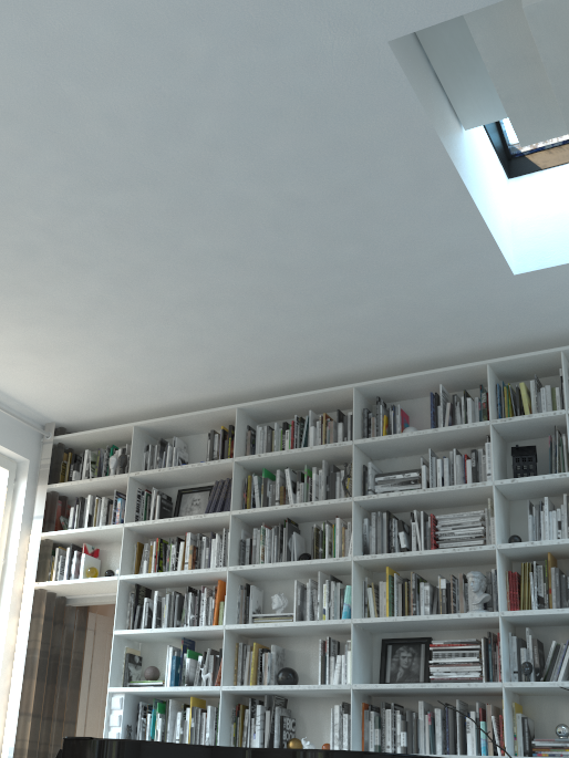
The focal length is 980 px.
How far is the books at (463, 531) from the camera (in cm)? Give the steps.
Edges: (436, 533), (484, 531)
Actual span ≈ 27.6 cm
Span in pixels = sqrt((484 - 436)^2 + (533 - 531)^2) = 48 px
Depth = focal length * actual span / span in pixels = 980 * 27.6 / 48 = 563.5 cm
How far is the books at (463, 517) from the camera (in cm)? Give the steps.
Edges: (437, 520), (485, 514)
Actual span ≈ 28.2 cm
Span in pixels = sqrt((485 - 437)^2 + (520 - 514)^2) = 48 px
Depth = focal length * actual span / span in pixels = 980 * 28.2 / 48 = 575.8 cm
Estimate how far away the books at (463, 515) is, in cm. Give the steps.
Edges: (437, 519), (484, 513)
Actual span ≈ 27.2 cm
Span in pixels = sqrt((484 - 437)^2 + (519 - 513)^2) = 47 px
Depth = focal length * actual span / span in pixels = 980 * 27.2 / 47 = 567.1 cm
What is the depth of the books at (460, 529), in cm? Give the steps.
Edges: (438, 530), (483, 529)
Actual span ≈ 26.3 cm
Span in pixels = sqrt((483 - 438)^2 + (530 - 529)^2) = 45 px
Depth = focal length * actual span / span in pixels = 980 * 26.3 / 45 = 572.8 cm
